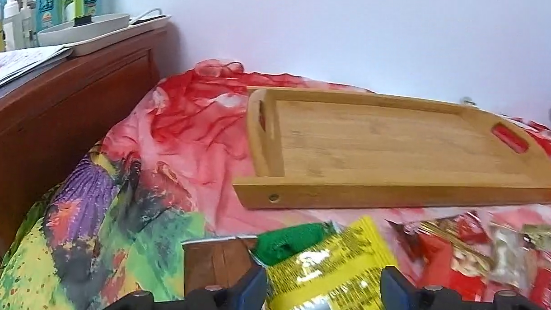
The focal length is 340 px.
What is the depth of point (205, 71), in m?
0.599
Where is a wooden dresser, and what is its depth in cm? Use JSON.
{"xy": [57, 110], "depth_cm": 29.2}
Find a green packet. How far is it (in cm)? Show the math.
Location: (292, 241)
Edges: (252, 253), (335, 229)
Apparent size = √((335 - 252)² + (253 - 229)²) = 86 px
Real size ≈ 5.8 cm
Distance from the camera = focal length · real size / apparent size = 340 · 5.8 / 86 = 22.9 cm
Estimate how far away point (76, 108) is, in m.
0.330
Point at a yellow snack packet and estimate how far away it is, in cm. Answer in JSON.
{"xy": [328, 286], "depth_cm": 18.1}
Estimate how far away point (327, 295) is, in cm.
17.8
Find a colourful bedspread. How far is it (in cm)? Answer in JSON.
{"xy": [102, 232], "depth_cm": 21.3}
